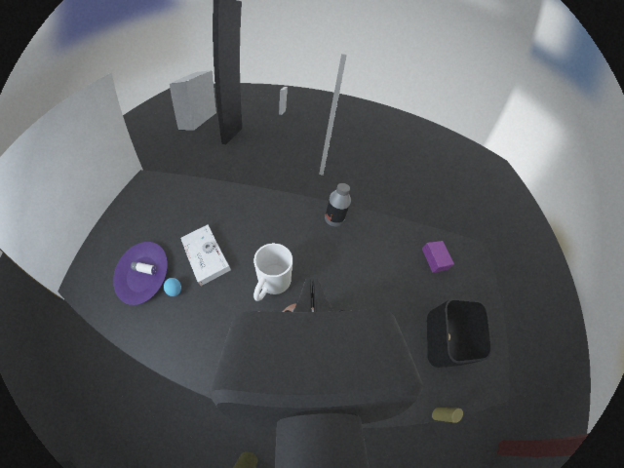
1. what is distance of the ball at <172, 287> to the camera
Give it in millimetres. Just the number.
359
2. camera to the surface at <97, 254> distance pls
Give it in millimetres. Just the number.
390
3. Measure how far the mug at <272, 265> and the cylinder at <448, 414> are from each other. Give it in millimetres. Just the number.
494
